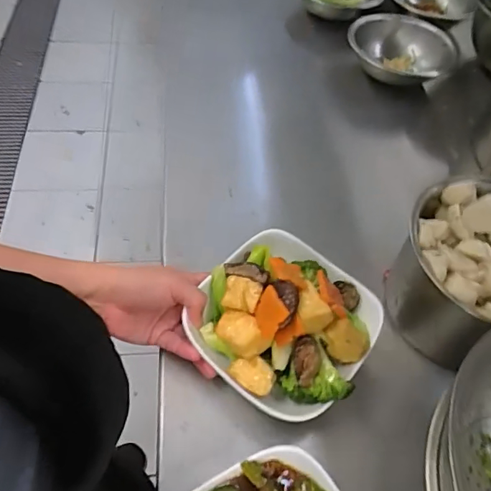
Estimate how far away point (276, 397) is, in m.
0.387
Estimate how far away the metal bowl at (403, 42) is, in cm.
73.6
